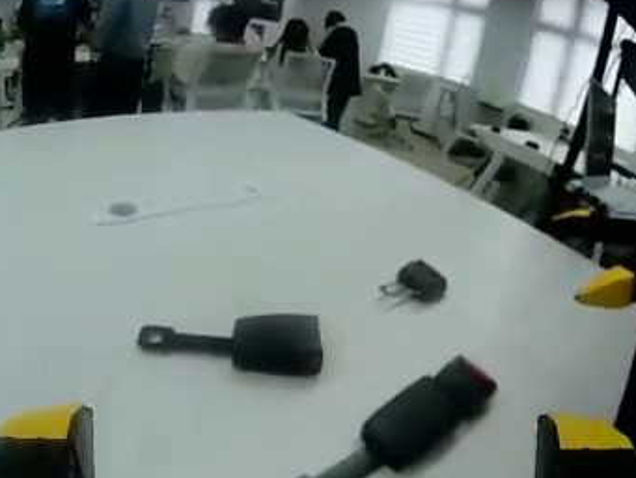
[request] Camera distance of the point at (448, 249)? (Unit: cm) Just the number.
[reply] 59.2
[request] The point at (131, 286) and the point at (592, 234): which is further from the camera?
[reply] point at (131, 286)
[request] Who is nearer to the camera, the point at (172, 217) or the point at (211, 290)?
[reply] point at (211, 290)
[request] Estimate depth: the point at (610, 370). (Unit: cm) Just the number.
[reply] 36.9
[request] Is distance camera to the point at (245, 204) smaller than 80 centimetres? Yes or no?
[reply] yes
